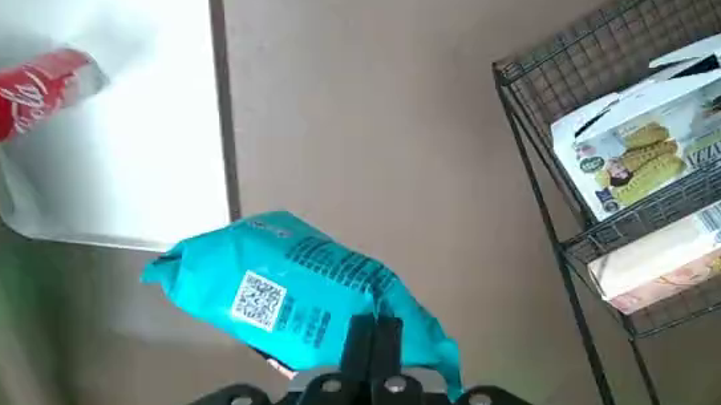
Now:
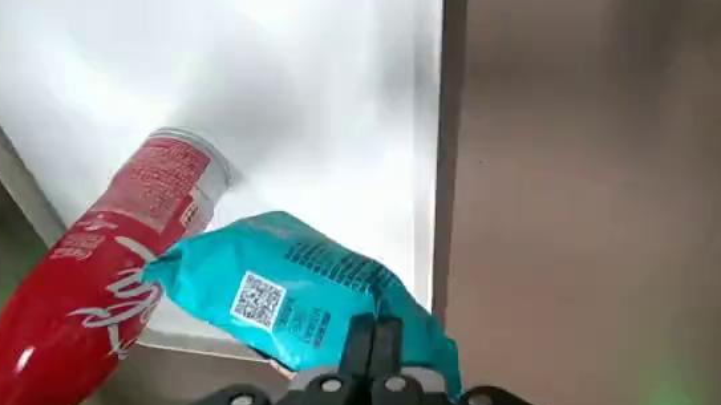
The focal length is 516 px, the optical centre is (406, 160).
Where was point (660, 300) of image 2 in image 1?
[459, 232]
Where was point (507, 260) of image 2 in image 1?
[368, 197]
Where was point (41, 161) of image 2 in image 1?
[95, 109]
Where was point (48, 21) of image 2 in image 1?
[133, 23]
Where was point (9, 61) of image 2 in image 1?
[103, 43]
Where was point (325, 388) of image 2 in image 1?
on the gripper
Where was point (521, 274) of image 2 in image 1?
[376, 208]
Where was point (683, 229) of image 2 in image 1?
[462, 175]
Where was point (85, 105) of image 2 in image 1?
[136, 73]
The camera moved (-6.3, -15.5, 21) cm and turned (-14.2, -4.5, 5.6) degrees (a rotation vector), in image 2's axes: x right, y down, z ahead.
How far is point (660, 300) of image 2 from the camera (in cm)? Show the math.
In image 1: (459, 232)
Lens distortion: small
With the camera's turn undone = (459, 232) rotated by (14.2, 4.5, -5.6) degrees = (501, 96)
Disparity in y = 96 − 300 = -204 px
Pixels from centre = 96 − 160 = -64 px
Depth = (focal length × move down − pixels from centre × move ahead) ÷ disparity = (516 × (-15.5) − (-64) × 21) ÷ (-204) = (-7998 − (-1344)) ÷ (-204) = -6654 ÷ (-204) = 32.6 cm
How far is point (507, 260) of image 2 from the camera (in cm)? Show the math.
In image 1: (368, 197)
Lens distortion: small
With the camera's turn undone = (368, 197) rotated by (14.2, 4.5, -5.6) degrees = (406, 70)
Disparity in y = 70 − 260 = -190 px
Pixels from centre = 70 − 160 = -90 px
Depth = (focal length × move down − pixels from centre × move ahead) ÷ disparity = (516 × (-15.5) − (-90) × 21) ÷ (-190) = (-7998 − (-1890)) ÷ (-190) = -6108 ÷ (-190) = 32.1 cm
